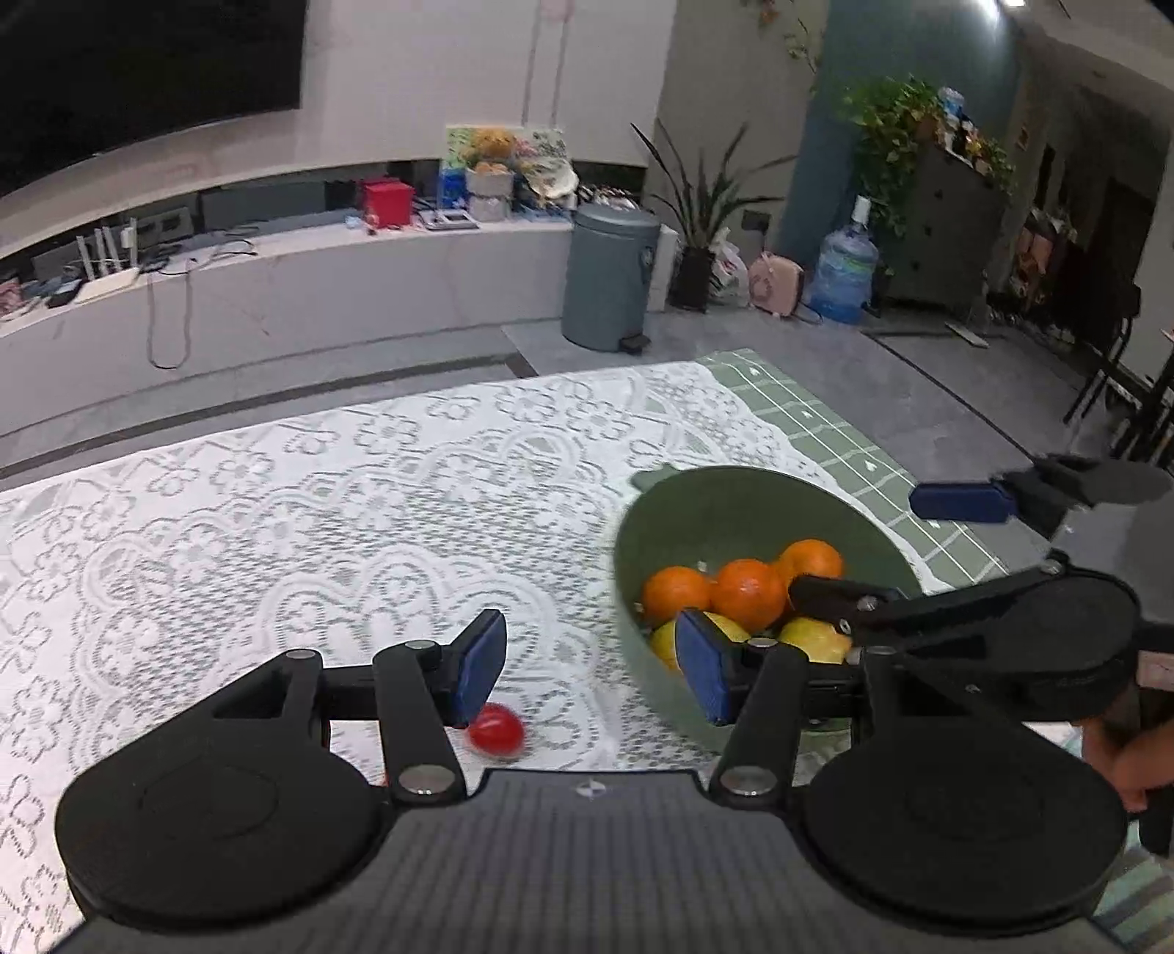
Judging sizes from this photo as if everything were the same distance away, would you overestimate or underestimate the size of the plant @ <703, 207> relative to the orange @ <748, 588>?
Underestimate
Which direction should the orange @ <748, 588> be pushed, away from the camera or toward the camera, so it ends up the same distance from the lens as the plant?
Away from the camera
